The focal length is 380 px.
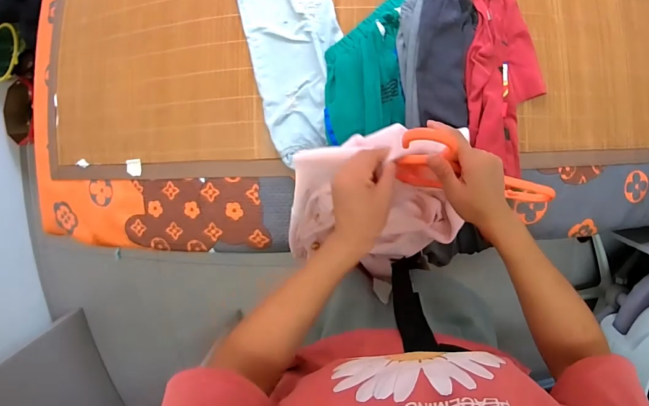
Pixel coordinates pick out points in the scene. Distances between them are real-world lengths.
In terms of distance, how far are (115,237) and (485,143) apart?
882 mm

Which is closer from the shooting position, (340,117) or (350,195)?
(350,195)

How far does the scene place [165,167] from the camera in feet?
2.690

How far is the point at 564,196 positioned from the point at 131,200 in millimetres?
1009

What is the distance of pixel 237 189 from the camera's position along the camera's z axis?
31.82 inches

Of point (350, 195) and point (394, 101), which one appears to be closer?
point (350, 195)

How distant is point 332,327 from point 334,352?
9.9 centimetres

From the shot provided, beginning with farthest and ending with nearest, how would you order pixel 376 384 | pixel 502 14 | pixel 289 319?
1. pixel 502 14
2. pixel 289 319
3. pixel 376 384

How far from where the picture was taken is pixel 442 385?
0.790 ft

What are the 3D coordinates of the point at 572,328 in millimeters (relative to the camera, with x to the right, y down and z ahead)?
(253, 144, 322)

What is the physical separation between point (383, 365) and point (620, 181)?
0.796m

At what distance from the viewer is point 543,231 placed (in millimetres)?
764

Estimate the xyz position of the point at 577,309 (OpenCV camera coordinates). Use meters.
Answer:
(0.264, 0.126, 0.330)

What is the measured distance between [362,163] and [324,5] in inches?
18.48

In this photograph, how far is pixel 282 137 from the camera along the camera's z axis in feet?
2.480

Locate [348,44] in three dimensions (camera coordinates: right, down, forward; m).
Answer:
(0.043, -0.309, 0.700)

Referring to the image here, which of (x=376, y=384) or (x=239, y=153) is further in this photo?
(x=239, y=153)

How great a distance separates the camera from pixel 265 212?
0.804 metres

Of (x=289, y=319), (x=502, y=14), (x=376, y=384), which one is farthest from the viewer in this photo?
(x=502, y=14)

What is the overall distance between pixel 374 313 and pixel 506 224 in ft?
0.825

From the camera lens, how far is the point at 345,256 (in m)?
0.412

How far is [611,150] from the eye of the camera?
27.42 inches

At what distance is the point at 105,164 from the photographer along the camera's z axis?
82.1cm
